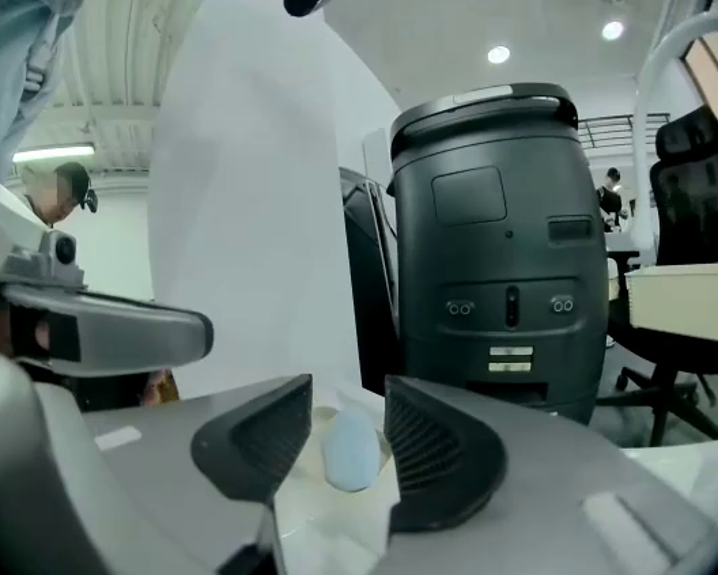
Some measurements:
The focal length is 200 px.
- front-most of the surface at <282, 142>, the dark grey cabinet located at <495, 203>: The surface at <282, 142>
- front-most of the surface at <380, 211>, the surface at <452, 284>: The surface at <452, 284>
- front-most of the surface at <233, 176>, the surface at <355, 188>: The surface at <233, 176>
